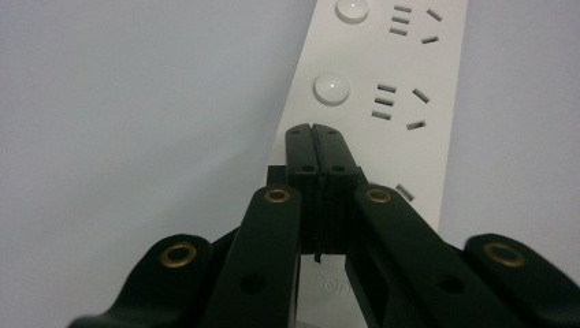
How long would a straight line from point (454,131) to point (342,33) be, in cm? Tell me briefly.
Best guess: 8 centimeters.

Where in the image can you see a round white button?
(331,89)

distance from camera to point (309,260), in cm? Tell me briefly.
Around 9 centimeters.

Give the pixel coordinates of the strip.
(412,75)

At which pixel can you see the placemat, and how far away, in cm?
No placemat in view, so I can't say.

